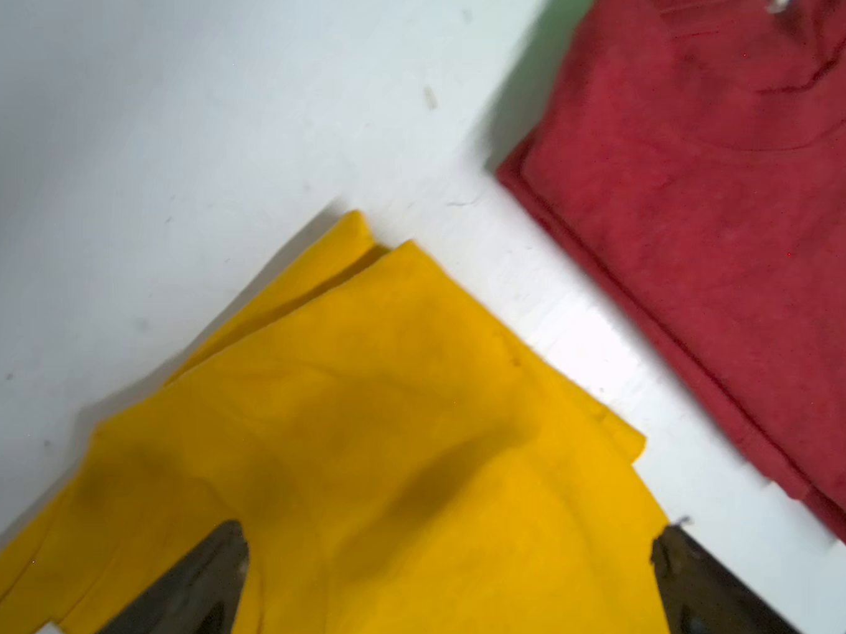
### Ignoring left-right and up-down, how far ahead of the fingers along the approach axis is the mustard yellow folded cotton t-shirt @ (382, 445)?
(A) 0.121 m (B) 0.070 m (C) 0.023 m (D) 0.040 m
D

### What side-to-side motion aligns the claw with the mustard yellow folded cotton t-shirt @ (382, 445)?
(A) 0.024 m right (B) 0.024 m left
B

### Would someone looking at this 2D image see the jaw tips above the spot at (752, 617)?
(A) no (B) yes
B

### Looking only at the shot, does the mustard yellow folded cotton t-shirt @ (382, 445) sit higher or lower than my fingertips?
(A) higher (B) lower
A

